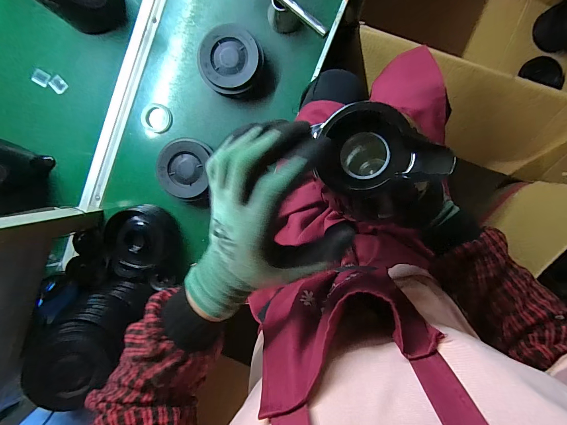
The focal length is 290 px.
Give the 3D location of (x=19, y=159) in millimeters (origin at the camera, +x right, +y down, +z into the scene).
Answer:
(-511, -103, 554)

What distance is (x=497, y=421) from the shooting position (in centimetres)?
18.2

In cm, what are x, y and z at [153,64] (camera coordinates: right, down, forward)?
(-25.5, -28.9, 56.0)

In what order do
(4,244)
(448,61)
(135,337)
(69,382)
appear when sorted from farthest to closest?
(448,61)
(4,244)
(69,382)
(135,337)

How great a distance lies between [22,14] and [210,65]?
1.257 ft

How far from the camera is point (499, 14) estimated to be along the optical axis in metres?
0.84

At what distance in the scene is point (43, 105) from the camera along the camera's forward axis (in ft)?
1.97

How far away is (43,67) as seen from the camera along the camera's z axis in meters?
0.57

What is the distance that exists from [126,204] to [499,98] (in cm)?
81.6

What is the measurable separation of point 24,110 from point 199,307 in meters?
0.65

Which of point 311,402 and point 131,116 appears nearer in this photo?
point 311,402

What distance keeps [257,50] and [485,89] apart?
1.534ft

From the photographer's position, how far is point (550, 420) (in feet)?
0.57

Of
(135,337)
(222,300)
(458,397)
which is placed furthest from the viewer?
(135,337)

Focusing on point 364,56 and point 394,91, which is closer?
point 394,91

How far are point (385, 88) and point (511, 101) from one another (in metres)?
0.30

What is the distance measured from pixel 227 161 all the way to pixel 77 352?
41.8 centimetres

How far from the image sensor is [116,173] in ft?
1.99

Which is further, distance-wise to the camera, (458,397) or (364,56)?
(364,56)

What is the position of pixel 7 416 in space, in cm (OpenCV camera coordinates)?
(-56.7, 41.8, 58.9)

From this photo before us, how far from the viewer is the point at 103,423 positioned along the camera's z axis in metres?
0.27

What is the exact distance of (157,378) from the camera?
27.0 cm

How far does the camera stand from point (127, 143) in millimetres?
598
